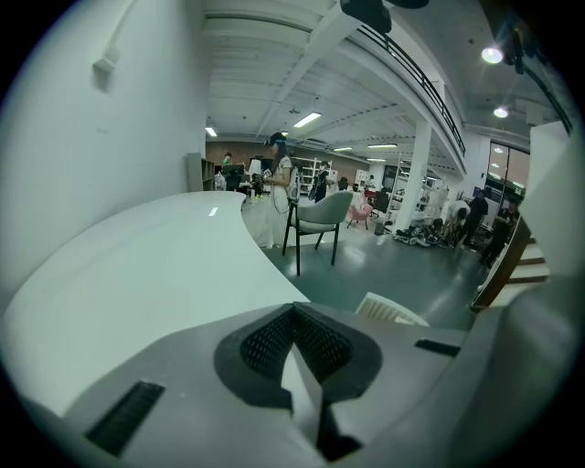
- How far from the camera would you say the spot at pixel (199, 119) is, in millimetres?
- It's about 1218mm away.
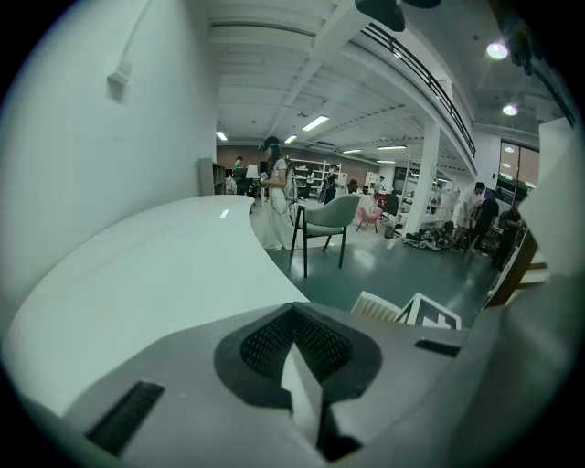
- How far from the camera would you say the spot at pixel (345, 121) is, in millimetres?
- It's about 3076mm away.
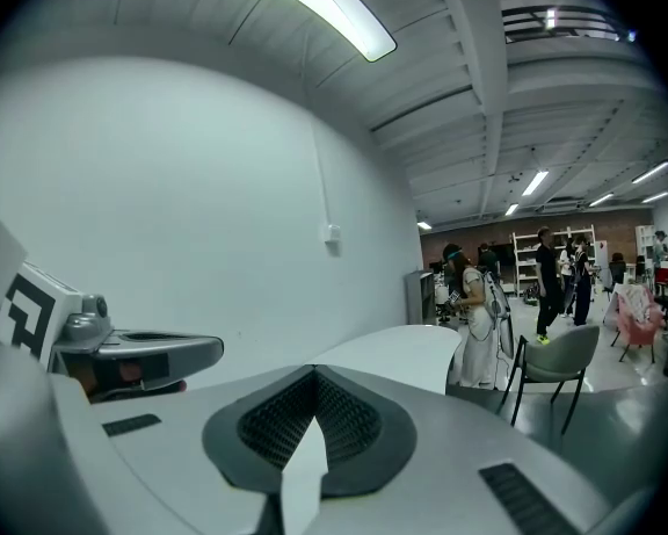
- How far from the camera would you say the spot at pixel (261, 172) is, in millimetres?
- It's about 645mm away.
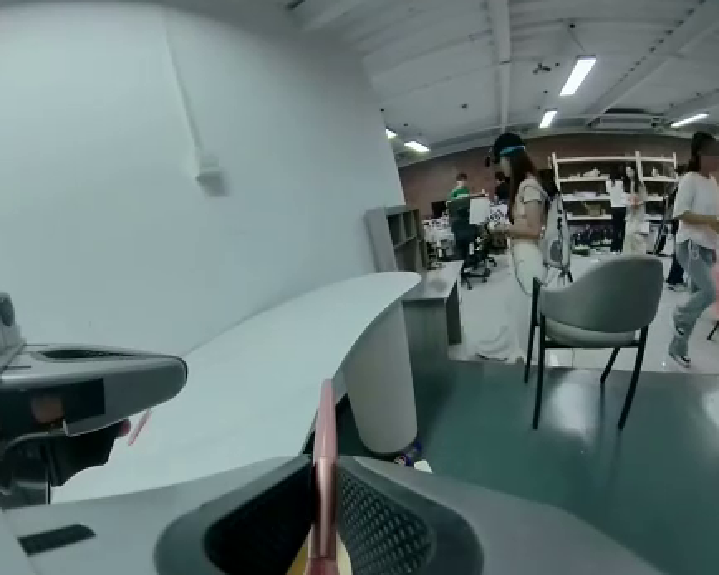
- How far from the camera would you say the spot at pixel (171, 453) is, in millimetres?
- It's about 258mm away.
